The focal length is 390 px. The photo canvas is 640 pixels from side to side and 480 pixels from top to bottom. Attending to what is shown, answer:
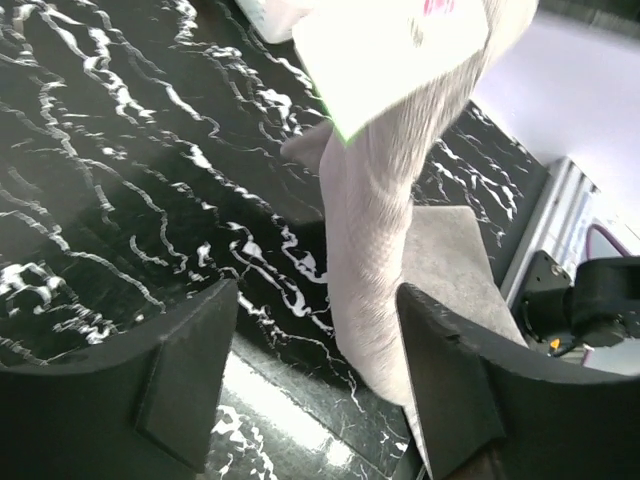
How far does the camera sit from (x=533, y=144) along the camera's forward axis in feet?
2.232

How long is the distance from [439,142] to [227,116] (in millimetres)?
298

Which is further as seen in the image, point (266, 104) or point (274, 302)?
point (266, 104)

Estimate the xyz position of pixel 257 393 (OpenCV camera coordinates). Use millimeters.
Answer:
(-59, 139, 360)

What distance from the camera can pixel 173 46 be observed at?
1.406ft

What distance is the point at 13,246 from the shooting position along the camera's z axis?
0.317 meters

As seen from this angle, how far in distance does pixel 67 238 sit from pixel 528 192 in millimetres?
608

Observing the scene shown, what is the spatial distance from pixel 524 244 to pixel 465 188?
0.123 meters

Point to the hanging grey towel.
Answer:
(375, 260)

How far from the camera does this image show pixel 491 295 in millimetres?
476

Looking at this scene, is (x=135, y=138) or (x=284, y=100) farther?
(x=284, y=100)

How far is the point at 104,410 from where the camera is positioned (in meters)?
0.063

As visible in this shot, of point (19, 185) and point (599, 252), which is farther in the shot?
point (599, 252)

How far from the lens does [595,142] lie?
62.6 centimetres

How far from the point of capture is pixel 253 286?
1.270ft

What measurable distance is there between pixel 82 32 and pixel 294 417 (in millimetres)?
438

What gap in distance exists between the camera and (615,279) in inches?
15.85

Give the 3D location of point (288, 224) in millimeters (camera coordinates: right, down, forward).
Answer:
(-36, -21, 421)
